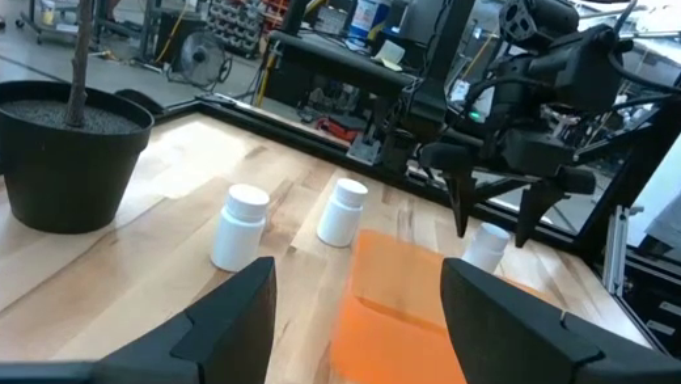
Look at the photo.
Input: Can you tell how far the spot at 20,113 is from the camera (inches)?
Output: 12.8in
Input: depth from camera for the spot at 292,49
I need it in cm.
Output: 117.3cm
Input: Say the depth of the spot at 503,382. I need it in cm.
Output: 7.7cm
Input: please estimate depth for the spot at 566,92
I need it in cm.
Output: 39.4cm
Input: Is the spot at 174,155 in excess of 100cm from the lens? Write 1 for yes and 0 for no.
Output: 0
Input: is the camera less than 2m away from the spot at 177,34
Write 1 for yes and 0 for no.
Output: 0
